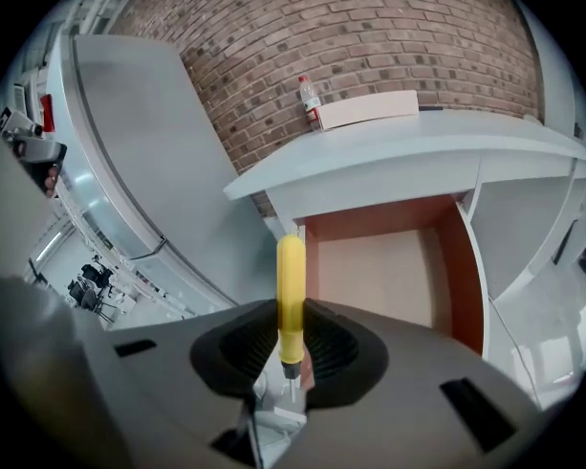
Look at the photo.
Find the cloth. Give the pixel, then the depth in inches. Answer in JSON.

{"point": null, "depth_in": null}

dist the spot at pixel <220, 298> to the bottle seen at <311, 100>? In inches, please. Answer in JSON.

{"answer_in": 33.2}

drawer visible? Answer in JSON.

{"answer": true}

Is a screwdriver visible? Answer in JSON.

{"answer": true}

